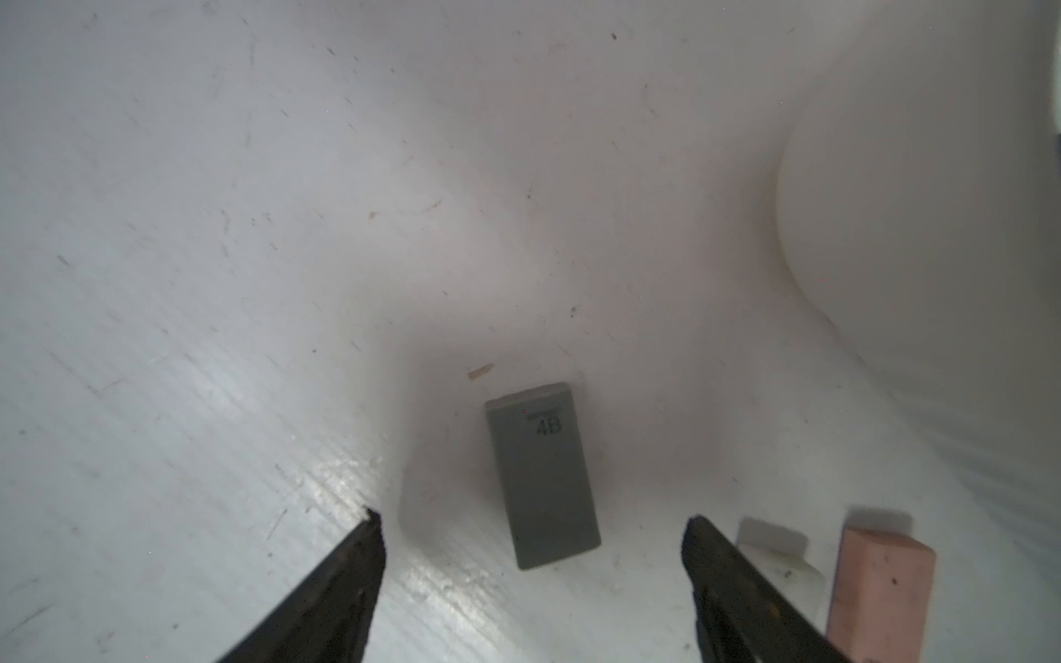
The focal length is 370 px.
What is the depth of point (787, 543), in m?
0.12
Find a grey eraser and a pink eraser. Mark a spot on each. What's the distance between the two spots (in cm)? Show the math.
Grey eraser: at (532, 422), depth ≈ 10.2 cm
Pink eraser: at (886, 567), depth ≈ 11.5 cm
Difference in the image plane ≈ 11.9 cm
Depth difference = 11.5 - 10.2 = 1.3 cm
Total distance = √(difference in the image plane² + depth difference²) = √(11.9² + 1.3²) = 12.0 cm
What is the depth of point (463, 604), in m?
0.11
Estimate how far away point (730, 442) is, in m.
0.12
